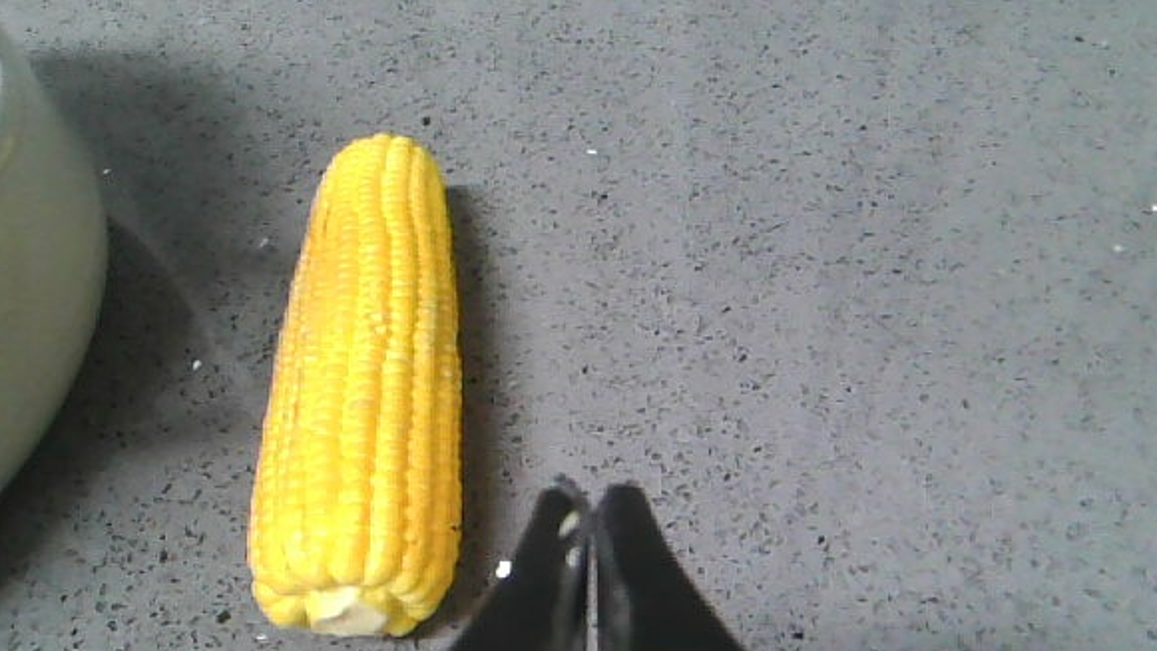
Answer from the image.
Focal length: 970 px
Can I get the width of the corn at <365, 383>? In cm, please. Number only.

4.9

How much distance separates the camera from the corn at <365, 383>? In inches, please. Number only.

9.8

